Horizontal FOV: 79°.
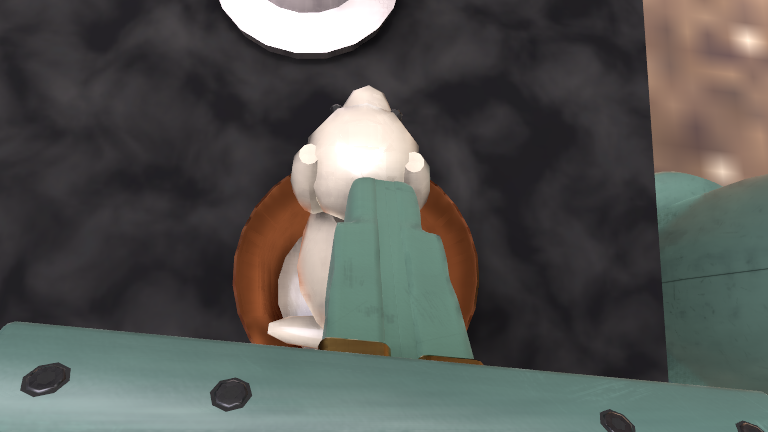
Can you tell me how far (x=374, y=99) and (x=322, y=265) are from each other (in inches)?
2.53

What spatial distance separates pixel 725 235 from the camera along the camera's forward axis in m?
0.627

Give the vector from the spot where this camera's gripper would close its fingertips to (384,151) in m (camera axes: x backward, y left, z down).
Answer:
(0.005, -0.002, -0.017)

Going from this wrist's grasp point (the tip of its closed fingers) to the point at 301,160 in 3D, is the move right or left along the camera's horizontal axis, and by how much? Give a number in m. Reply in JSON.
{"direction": "left", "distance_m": 0.025}

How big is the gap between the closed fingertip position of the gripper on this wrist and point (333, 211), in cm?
1.6

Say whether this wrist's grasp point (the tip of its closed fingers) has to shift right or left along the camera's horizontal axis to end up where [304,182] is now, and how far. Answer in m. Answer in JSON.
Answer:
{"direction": "left", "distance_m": 0.024}

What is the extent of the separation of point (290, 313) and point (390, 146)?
0.125 meters

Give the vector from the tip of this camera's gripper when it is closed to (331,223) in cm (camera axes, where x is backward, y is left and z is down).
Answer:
(-1.9, 1.8, 0.6)

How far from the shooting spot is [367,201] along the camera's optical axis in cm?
13.2

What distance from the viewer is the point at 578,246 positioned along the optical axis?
0.291 meters

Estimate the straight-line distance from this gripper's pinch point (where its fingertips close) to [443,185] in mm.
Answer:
147

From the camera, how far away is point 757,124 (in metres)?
1.212

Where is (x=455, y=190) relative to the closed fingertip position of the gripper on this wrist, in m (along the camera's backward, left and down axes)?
(-0.141, -0.046, -0.013)

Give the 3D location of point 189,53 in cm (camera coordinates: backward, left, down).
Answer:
(-30.2, 12.5, -10.4)

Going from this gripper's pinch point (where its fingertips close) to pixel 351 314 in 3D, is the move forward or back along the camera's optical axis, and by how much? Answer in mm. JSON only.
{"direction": "back", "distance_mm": 62}

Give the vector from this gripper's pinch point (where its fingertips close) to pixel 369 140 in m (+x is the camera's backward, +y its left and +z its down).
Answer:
(0.004, 0.003, -0.021)

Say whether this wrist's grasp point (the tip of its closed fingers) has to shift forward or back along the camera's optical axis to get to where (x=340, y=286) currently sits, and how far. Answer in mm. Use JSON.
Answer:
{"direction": "back", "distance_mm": 55}

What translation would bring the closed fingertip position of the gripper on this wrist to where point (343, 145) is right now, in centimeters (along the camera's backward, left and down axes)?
(0.5, 1.1, -1.9)

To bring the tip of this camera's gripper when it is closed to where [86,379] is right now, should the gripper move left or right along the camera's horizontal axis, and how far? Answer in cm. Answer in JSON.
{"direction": "left", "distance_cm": 3.3}

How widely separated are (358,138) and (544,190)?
18.6 centimetres
